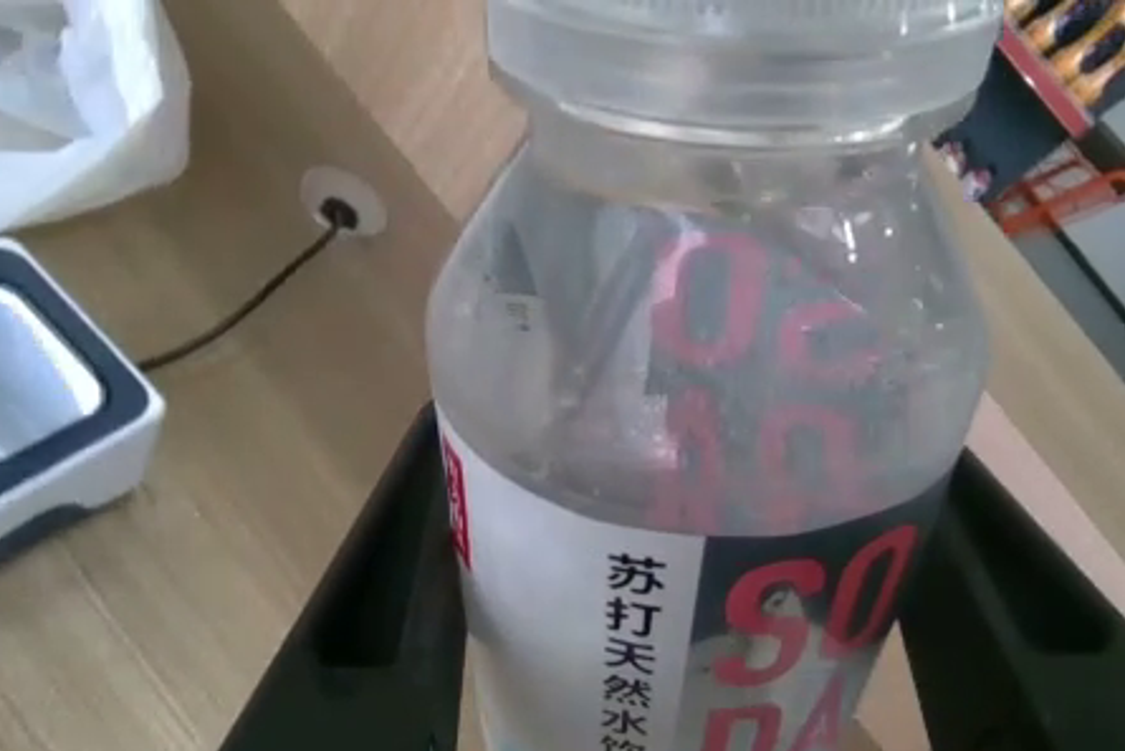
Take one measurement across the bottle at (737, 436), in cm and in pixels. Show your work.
Real size ≈ 5.4 cm
Edge pixels: (440, 422), (960, 448)
Size in pixels = √((960 - 440)² + (448 - 422)²) = 521 px
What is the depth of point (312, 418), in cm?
43.1
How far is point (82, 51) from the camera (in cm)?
42.7
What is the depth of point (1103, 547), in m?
0.292
